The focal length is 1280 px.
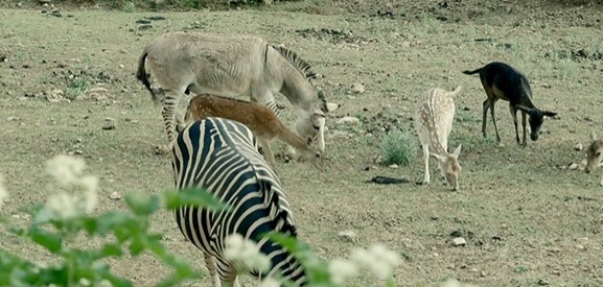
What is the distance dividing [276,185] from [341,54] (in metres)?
9.77

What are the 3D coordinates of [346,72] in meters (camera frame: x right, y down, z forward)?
(0.53, -0.85, 15.28)

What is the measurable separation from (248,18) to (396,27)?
219 cm

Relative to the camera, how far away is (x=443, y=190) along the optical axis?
10887mm

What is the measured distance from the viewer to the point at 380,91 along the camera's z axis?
569 inches

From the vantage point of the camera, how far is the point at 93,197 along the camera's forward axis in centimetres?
280

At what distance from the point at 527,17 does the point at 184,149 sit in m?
14.1

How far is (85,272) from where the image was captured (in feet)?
9.52

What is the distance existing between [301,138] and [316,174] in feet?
2.30

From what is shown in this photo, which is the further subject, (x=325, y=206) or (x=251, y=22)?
(x=251, y=22)

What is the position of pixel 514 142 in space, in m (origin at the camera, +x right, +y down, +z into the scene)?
(2.12, -0.01, 12.77)

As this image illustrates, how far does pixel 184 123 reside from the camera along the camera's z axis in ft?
36.7

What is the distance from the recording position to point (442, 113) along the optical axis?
1148cm

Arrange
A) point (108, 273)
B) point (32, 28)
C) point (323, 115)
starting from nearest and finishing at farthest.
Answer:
point (108, 273) → point (323, 115) → point (32, 28)

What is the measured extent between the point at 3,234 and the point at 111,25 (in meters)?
9.16

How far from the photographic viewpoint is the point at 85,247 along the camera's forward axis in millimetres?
8867

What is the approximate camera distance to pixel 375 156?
468 inches

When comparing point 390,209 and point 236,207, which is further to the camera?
point 390,209

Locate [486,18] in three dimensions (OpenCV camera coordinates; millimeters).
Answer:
(2997, -2032, 20794)

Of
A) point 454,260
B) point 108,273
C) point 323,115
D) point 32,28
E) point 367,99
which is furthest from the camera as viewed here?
point 32,28

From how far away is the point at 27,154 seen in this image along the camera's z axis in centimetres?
1138

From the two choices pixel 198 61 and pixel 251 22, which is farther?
pixel 251 22

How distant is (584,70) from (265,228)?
35.2 ft
